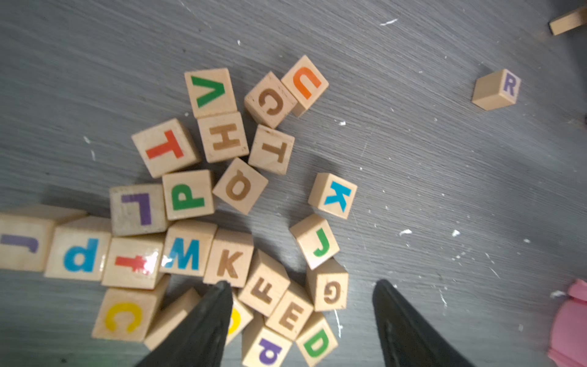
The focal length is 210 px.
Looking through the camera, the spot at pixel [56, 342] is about 14.4 centimetres away.
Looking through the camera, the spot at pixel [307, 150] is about 19.3 centimetres away.
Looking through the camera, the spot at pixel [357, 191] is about 20.9 centimetres away.
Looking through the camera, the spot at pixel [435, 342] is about 6.1 centimetres away.
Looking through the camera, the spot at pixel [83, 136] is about 14.6 centimetres away.
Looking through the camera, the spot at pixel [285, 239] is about 18.9 centimetres away.
